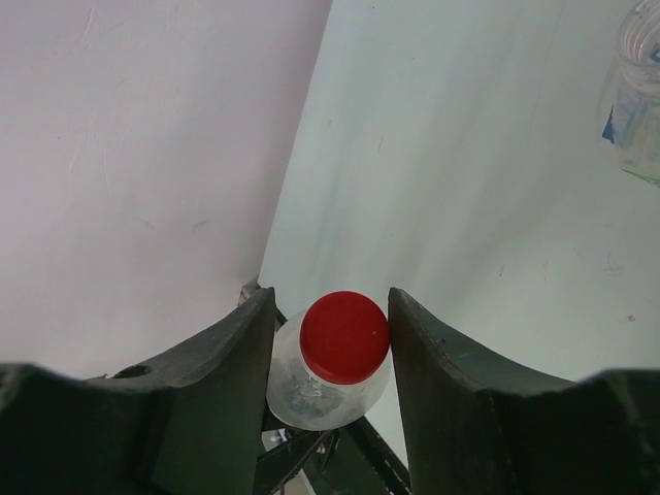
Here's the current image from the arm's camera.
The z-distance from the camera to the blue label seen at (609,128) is 0.165 m.
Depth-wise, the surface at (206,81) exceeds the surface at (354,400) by 0.465 m.
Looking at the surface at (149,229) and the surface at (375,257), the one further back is the surface at (149,229).
